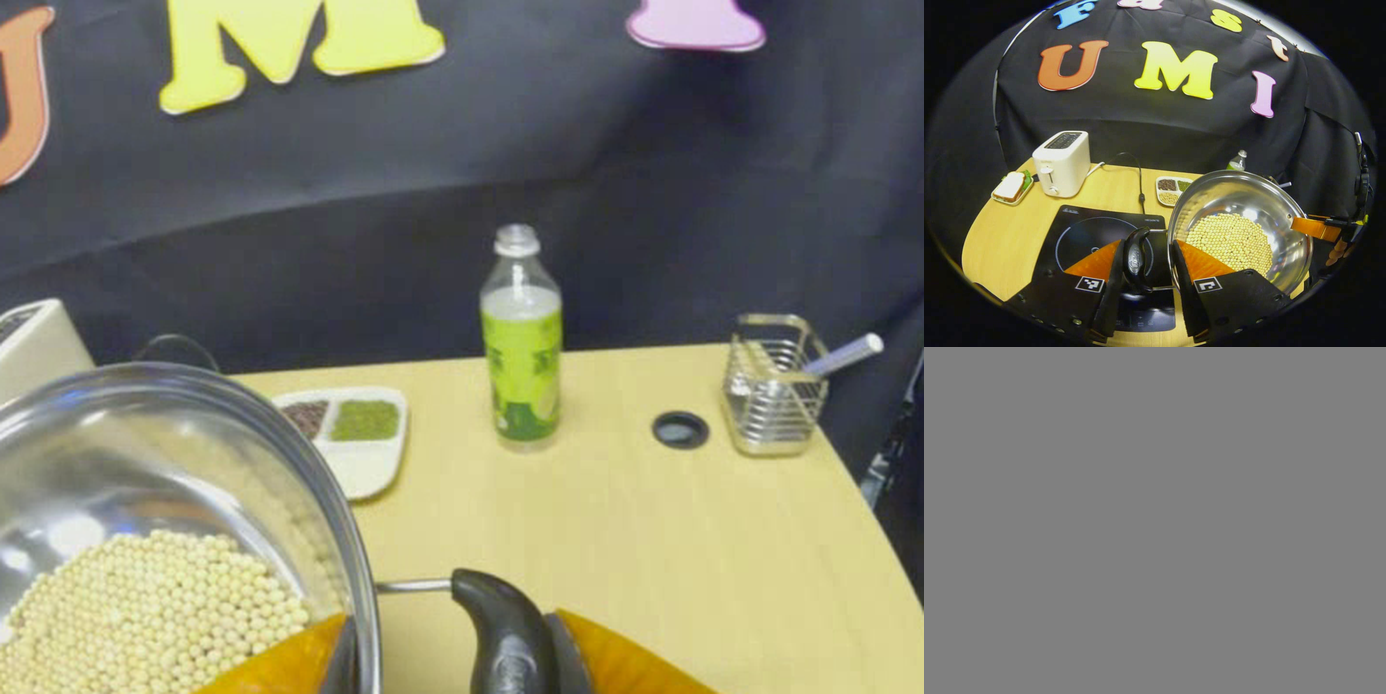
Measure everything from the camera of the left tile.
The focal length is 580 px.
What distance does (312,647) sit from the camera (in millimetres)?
112

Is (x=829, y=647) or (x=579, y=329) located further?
(x=579, y=329)

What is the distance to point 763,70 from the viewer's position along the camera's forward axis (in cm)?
55.0

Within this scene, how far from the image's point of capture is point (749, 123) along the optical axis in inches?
23.31

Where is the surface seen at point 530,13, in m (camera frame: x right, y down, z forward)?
(0.082, -0.445, 0.549)

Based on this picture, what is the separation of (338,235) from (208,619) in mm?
590

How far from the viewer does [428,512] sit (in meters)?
0.45

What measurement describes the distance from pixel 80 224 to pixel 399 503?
2.092ft

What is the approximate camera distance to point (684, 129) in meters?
0.61

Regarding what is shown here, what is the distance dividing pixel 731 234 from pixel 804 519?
44.7 centimetres

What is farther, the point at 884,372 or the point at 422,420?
the point at 884,372

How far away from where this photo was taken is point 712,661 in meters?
0.28

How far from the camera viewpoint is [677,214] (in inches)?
26.32

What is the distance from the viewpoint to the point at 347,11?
0.55 meters

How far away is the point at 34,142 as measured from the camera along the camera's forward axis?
57.1 centimetres

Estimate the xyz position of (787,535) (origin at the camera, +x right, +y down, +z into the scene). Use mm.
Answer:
(258, 158, 366)

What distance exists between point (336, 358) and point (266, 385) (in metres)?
0.16

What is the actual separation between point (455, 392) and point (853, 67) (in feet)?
2.36

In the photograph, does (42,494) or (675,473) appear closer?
(42,494)

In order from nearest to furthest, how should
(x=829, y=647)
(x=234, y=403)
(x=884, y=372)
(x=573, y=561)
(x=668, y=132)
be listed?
(x=234, y=403)
(x=829, y=647)
(x=573, y=561)
(x=668, y=132)
(x=884, y=372)

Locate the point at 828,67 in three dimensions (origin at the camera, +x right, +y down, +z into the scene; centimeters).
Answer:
(47.2, -42.7, 52.9)

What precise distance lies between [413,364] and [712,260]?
425 mm

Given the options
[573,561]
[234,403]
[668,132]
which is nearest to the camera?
[234,403]
